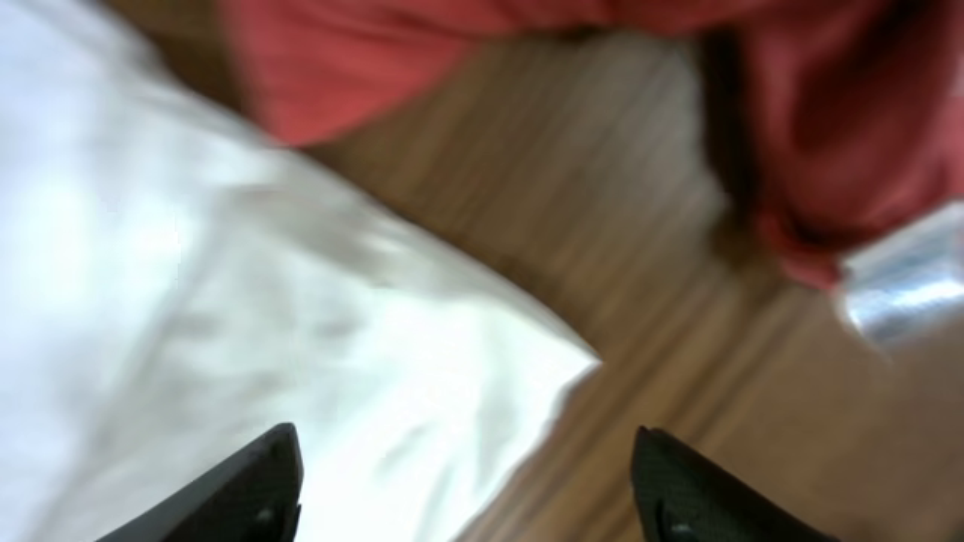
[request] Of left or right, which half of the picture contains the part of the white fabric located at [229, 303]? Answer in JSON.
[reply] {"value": "left"}
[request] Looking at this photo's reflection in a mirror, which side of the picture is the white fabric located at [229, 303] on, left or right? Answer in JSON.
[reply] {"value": "right"}
